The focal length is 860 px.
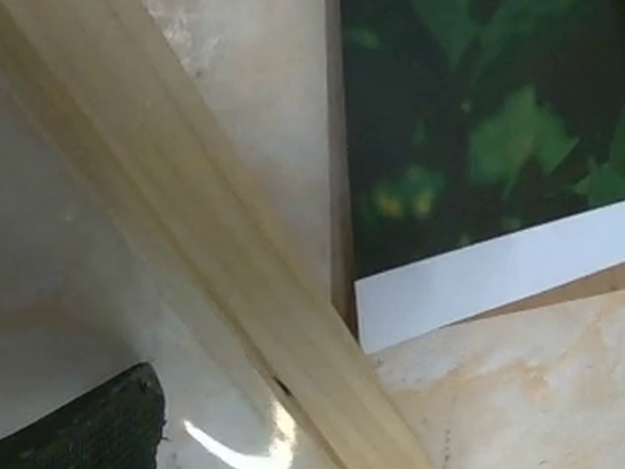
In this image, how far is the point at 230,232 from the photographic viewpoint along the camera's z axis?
0.153 meters

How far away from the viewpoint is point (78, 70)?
0.437ft

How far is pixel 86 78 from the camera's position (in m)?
0.134

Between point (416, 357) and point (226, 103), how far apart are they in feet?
0.239

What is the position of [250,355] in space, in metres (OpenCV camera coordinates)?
(-0.011, 0.023, 0.165)

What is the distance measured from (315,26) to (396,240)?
0.149 feet

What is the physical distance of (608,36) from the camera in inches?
7.15

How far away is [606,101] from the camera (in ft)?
0.614

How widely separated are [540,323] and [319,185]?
0.249 feet

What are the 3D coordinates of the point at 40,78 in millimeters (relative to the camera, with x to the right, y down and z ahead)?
(-39, -23, 131)

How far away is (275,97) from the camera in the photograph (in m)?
0.149

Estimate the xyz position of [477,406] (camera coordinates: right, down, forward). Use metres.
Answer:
(0.040, 0.041, 0.201)

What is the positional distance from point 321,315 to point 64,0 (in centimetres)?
7.3

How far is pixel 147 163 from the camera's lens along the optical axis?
142mm

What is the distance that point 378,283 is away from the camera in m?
0.172

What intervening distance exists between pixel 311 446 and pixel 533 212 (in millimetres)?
70

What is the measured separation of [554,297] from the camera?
202mm

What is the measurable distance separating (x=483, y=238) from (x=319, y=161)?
4.5 centimetres
